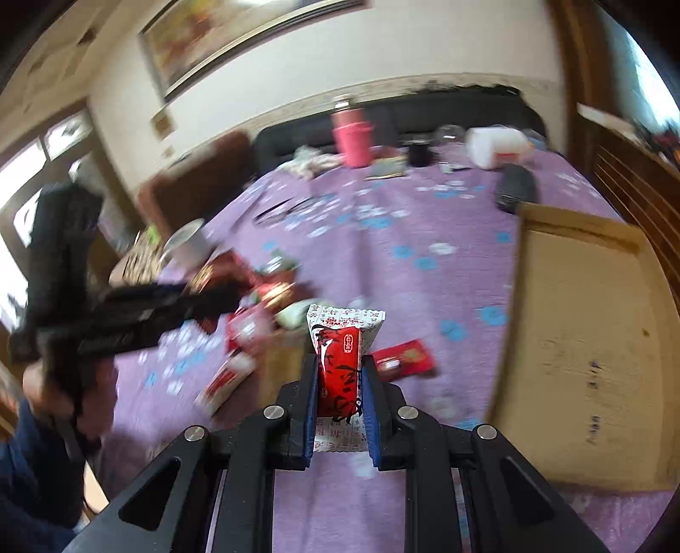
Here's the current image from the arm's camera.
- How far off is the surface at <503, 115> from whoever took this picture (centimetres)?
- 95.7 centimetres.
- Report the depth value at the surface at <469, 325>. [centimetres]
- 21.2 centimetres.
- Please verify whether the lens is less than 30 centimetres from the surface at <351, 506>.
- Yes.
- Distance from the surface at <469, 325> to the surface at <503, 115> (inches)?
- 58.5 inches.
